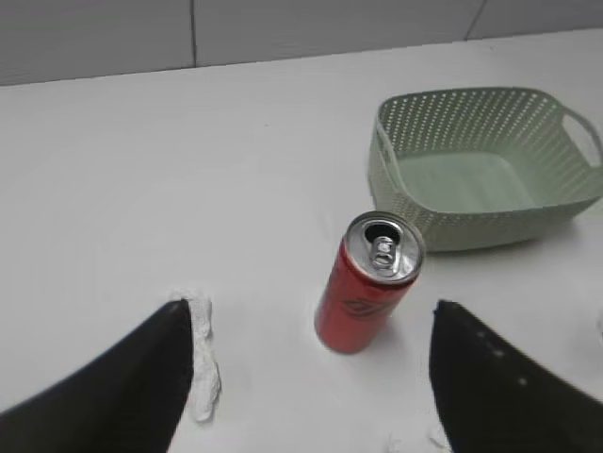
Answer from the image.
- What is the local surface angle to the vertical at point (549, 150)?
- 9 deg.
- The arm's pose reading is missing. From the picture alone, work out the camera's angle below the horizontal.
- 56 deg.
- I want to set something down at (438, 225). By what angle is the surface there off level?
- 84 deg.
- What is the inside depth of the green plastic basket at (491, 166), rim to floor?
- 8.9 cm.
